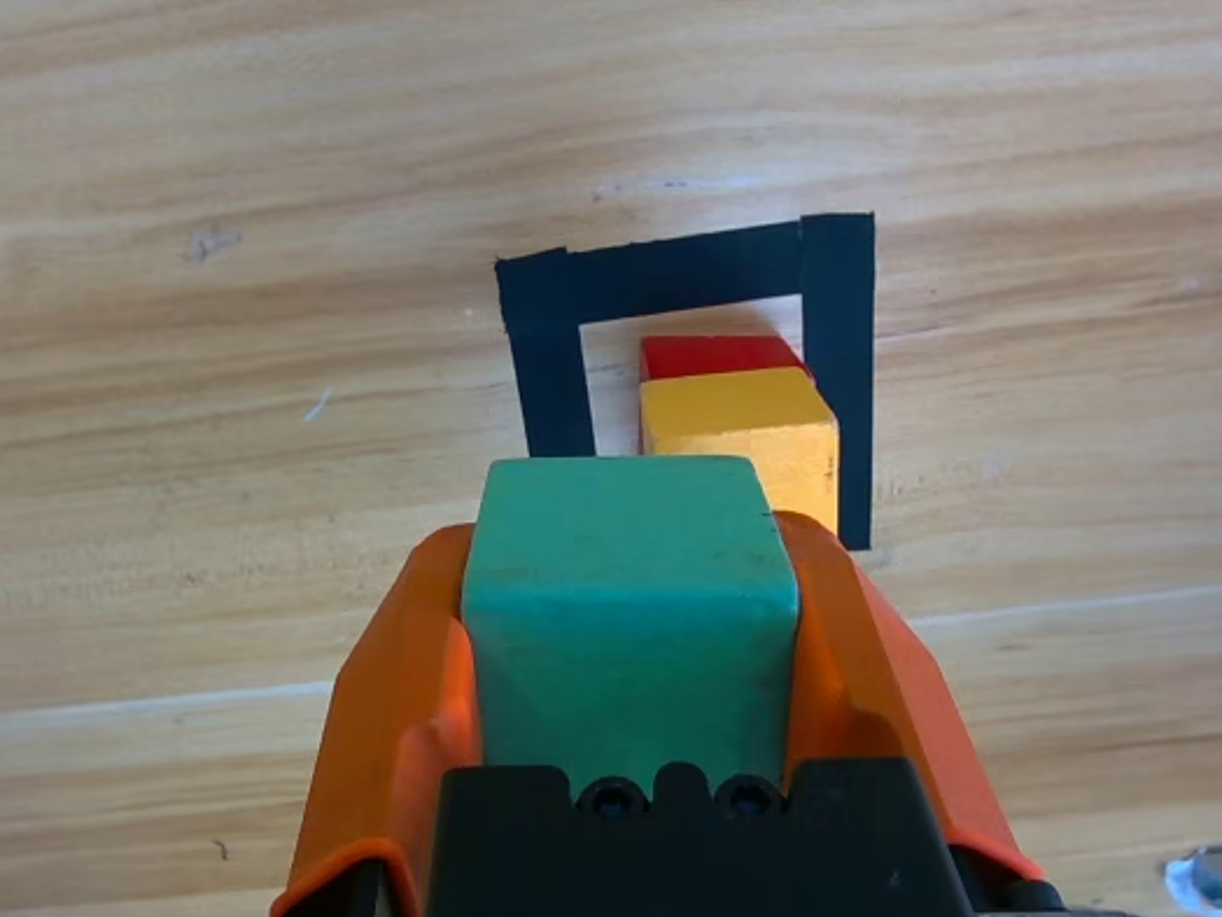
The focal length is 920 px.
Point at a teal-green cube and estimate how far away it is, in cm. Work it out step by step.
Location: (628, 598)
Opposite edges: (467, 625), (796, 625)
Apparent size = 796 - 467 = 329 px
Real size ≈ 3.9 cm
Depth = focal length × real size / apparent size = 920 × 3.9 / 329 = 10.9 cm
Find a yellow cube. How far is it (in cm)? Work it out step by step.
Location: (768, 418)
Opposite edges: (644, 449), (838, 449)
Apparent size = 838 - 644 = 194 px
Real size ≈ 4.0 cm
Depth = focal length × real size / apparent size = 920 × 4.0 / 194 = 19.0 cm
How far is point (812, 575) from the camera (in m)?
0.114
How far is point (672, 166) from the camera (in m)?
0.240
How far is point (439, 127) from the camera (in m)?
0.237
